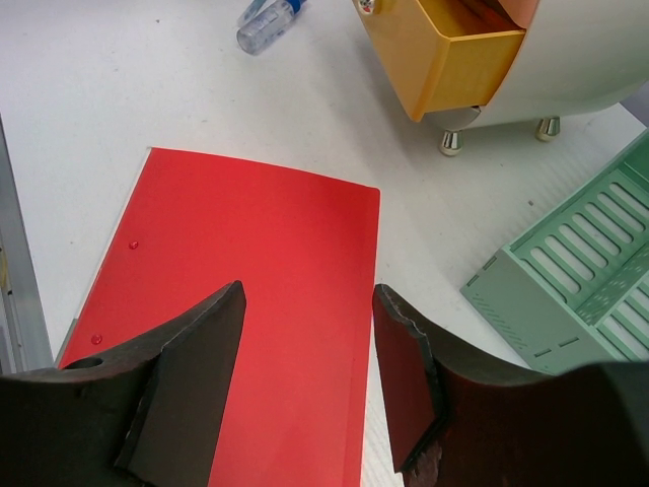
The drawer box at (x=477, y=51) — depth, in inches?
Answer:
11.5 inches
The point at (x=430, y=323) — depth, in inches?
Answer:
4.2 inches
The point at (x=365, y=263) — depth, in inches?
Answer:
15.0 inches
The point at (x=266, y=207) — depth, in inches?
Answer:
15.6 inches
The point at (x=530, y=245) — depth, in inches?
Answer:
15.7 inches
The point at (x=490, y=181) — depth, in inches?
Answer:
17.3 inches
